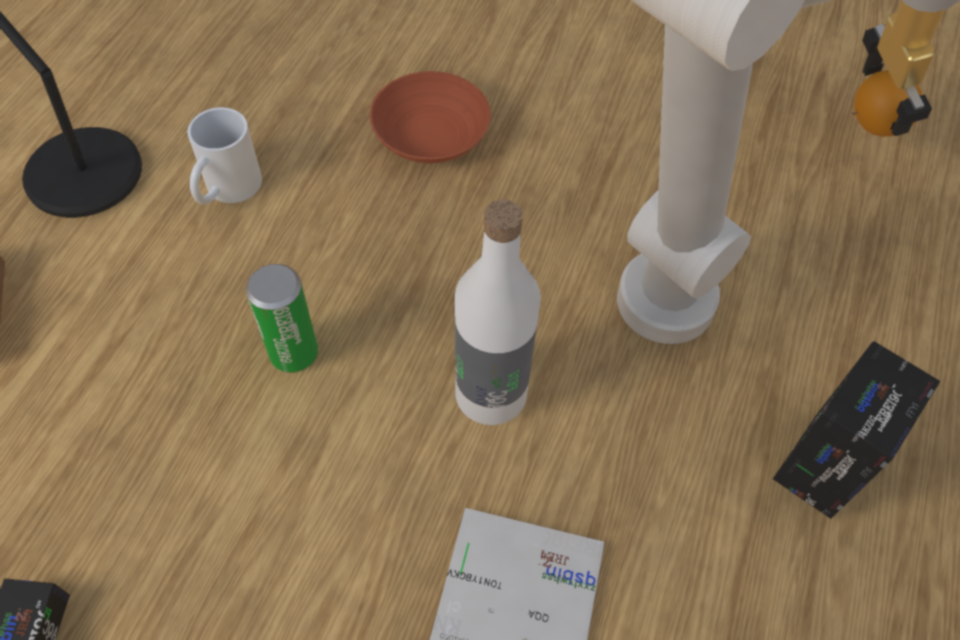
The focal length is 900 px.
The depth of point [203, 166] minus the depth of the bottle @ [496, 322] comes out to 24.1 centimeters.
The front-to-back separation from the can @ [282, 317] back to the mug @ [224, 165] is 16.2 centimeters.
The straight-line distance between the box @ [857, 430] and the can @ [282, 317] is 53.3 centimeters.
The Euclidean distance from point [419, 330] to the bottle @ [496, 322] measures 23.7 centimeters.
